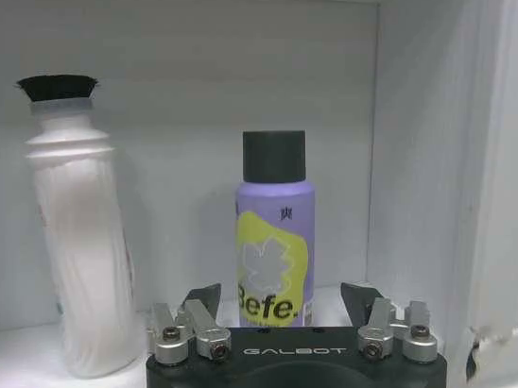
[request] 2 inches of clearance, enough for the black cap at pixel (x=273, y=153)?
[reply] yes
